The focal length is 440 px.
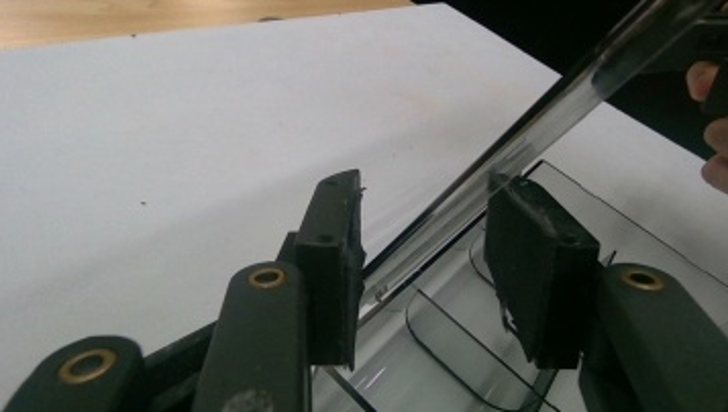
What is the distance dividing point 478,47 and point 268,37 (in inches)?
9.86

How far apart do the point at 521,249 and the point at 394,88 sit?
11.28 inches

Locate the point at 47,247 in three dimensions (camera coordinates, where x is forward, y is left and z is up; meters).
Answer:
(0.168, 0.118, -0.016)

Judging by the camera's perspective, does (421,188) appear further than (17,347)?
Yes

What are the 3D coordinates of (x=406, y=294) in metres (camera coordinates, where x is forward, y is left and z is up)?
(0.203, -0.020, -0.041)

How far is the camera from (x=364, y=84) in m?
0.338

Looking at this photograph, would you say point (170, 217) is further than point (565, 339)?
Yes

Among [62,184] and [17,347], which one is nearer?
[17,347]

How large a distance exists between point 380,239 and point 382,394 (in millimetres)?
79

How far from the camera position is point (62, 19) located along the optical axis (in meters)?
0.310

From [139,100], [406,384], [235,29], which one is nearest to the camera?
[406,384]

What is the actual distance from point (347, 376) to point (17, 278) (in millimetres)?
122

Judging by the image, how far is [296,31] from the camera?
371mm

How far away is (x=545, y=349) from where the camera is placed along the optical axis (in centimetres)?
7.3

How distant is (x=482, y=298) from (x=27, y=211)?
19.9cm

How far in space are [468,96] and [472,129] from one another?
2.20 inches

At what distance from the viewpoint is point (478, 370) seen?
0.185 m

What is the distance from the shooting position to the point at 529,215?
0.268 feet

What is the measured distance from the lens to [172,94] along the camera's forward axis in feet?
0.844

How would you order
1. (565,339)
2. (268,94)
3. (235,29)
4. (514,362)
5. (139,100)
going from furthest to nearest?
(235,29) → (268,94) → (139,100) → (514,362) → (565,339)

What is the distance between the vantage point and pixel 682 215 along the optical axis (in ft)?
1.136

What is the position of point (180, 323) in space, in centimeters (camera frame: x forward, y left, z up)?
(16.3, 6.7, -4.3)

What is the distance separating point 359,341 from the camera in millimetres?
179
